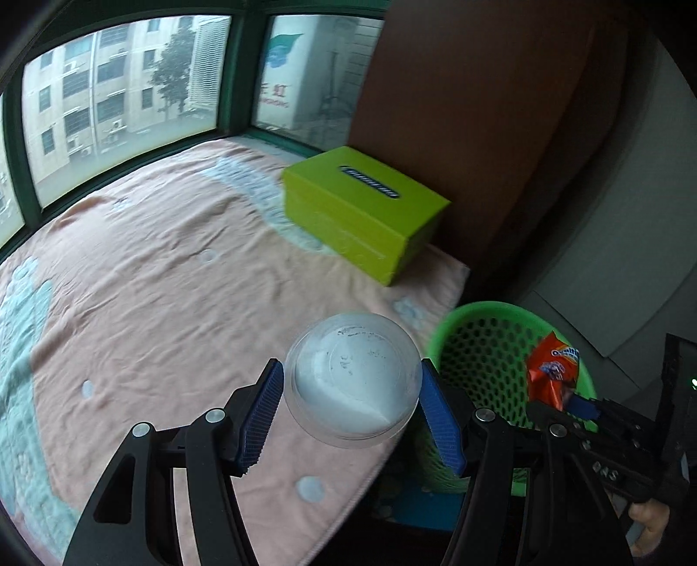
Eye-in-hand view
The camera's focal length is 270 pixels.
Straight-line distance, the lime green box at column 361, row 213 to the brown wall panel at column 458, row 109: 0.222 meters.
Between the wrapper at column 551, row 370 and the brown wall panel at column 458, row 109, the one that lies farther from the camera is the brown wall panel.
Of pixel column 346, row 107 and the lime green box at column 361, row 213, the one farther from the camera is pixel column 346, row 107.
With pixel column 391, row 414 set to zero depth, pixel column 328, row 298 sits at 0.229 meters.
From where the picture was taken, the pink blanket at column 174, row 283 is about 0.281 meters away.
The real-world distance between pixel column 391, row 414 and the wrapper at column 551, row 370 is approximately 0.150 meters.
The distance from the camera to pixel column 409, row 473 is 0.374 meters.
